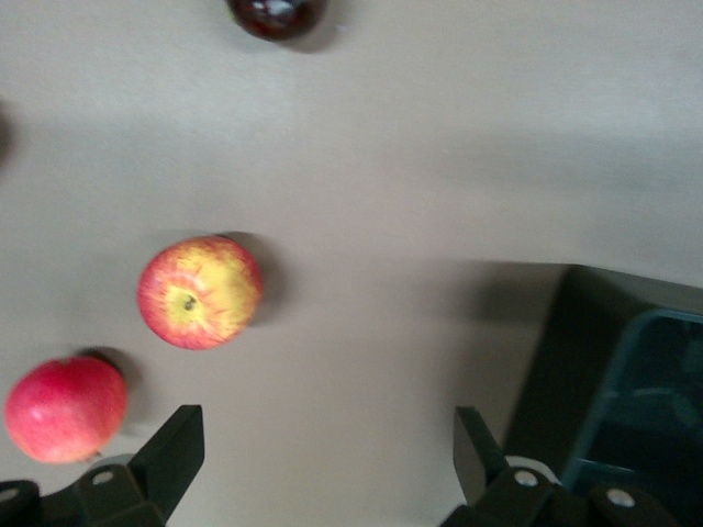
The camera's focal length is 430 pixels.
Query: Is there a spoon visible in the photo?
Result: No, there is not.
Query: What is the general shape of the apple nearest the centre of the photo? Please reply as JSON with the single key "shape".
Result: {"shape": "round"}
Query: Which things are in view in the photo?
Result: The photo shows two apples, a dark glossy round object at the top edge, a dark open container and black gripper fingers on a pale surface.
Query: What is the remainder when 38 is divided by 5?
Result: The remainder is 3.
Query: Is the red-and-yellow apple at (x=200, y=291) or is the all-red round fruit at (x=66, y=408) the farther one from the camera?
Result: the all-red round fruit
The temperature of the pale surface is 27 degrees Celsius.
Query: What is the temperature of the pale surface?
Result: The temperature of the pale surface is 27 degrees Celsius.
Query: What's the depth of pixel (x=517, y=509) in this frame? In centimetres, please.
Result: about 9.3 cm
